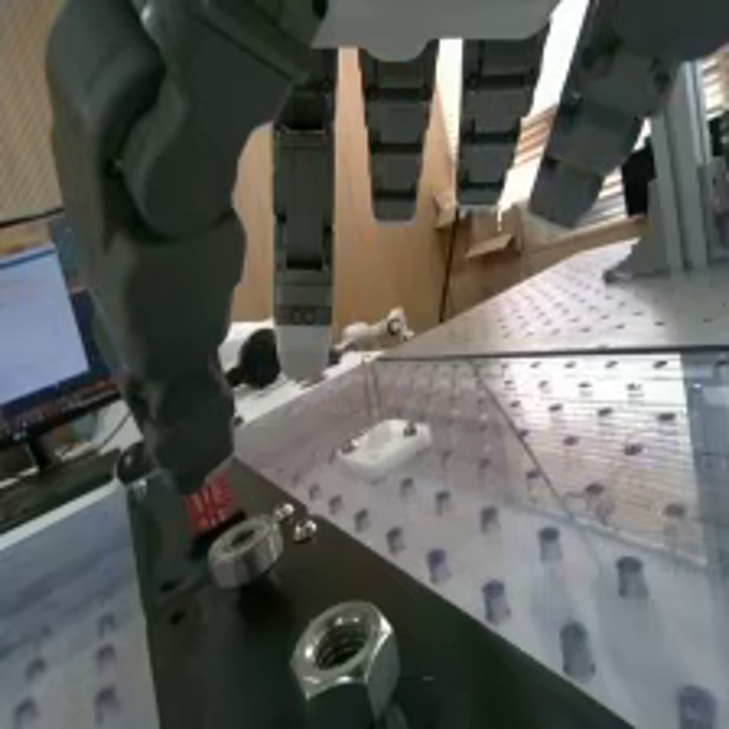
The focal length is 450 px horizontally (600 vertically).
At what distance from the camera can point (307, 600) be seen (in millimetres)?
135

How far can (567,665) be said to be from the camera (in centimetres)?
9.6

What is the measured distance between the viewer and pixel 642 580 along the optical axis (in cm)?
10.8

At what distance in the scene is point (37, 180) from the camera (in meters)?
2.188

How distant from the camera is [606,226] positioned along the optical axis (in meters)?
2.508

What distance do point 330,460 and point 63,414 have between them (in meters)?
0.867

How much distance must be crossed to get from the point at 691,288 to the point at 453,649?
319 mm

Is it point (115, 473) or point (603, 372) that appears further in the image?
point (115, 473)

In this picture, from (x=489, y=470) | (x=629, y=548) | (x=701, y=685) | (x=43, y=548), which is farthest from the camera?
(x=43, y=548)

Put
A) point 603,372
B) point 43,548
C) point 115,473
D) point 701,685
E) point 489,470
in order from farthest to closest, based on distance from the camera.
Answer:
point 115,473 → point 43,548 → point 603,372 → point 489,470 → point 701,685

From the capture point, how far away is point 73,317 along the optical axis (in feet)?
2.999

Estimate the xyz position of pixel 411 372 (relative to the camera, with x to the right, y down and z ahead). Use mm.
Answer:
(36, 6, 380)

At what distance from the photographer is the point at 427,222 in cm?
334.7

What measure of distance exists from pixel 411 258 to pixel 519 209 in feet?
2.573

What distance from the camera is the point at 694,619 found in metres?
0.095

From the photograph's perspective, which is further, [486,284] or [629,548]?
[486,284]

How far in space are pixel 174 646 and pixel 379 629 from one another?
8.7 cm

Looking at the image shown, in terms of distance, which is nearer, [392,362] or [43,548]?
[43,548]

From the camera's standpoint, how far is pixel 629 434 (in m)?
0.170

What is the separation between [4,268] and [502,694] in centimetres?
111.0

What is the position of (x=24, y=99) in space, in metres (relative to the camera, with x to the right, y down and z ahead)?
(-1.691, -0.976, 2.173)

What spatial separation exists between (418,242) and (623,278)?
2945 millimetres

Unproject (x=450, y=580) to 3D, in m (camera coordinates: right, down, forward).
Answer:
(0.024, 0.049, 0.133)
